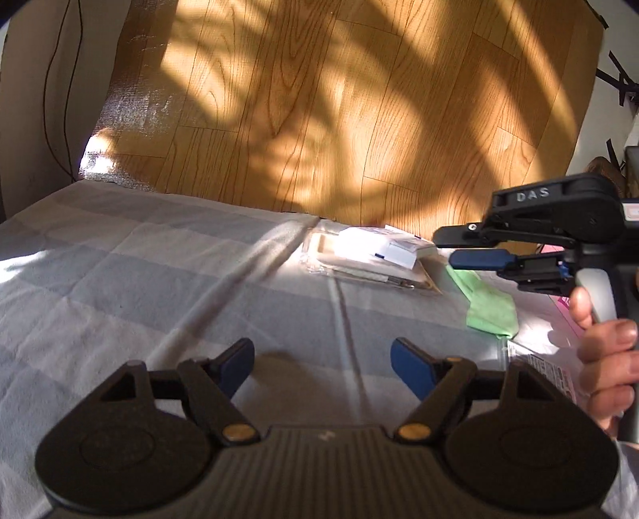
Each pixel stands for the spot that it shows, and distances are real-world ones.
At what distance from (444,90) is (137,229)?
0.405 m

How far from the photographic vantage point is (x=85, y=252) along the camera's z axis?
188mm

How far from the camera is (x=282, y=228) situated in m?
0.294

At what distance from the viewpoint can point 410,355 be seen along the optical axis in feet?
0.400

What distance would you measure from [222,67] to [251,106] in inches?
2.93

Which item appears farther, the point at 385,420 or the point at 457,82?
the point at 457,82

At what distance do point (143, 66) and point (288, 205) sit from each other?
0.314m

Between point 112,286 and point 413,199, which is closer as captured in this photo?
point 112,286

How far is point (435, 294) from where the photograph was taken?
267mm

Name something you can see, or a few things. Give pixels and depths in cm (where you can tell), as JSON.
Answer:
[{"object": "white printed package", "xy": [380, 248], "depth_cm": 26.6}, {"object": "grey checked sheet", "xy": [159, 260], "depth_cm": 20.8}, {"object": "clear plastic bag", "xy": [371, 272]}, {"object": "wood-pattern board", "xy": [340, 100], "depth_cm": 34.3}, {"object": "folded green cloth", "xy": [489, 305], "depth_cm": 26.1}]

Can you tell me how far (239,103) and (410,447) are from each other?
40.9cm

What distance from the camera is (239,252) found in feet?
0.810

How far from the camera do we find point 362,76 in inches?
12.67

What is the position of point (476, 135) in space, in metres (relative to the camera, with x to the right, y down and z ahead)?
(0.219, -0.201, 0.362)

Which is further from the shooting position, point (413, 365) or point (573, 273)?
point (573, 273)

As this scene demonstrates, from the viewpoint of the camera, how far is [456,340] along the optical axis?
218 millimetres

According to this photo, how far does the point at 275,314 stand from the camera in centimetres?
19.6

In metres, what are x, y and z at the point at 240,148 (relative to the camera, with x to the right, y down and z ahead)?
(-0.112, -0.162, 0.351)
